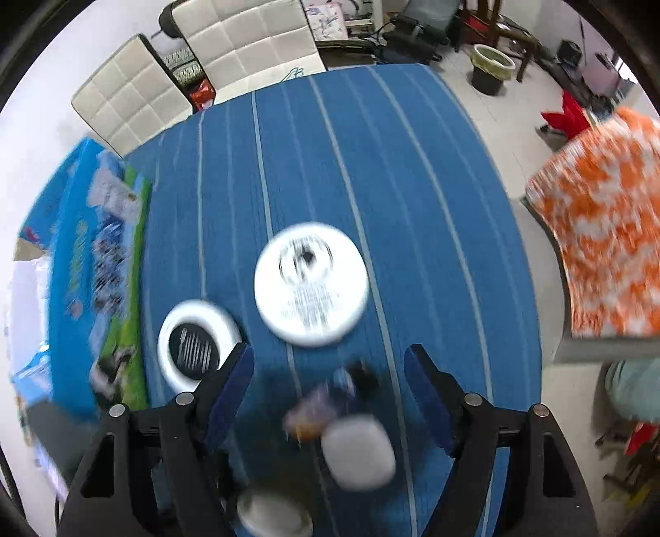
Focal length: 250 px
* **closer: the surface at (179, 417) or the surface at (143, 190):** The surface at (179, 417)
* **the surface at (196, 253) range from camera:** 20.2 cm
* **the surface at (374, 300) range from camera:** 17.2 cm
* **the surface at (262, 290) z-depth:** 15.0 cm
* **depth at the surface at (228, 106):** 23.3 cm
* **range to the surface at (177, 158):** 23.1 cm
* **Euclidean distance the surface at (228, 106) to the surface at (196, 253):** 18.5 cm
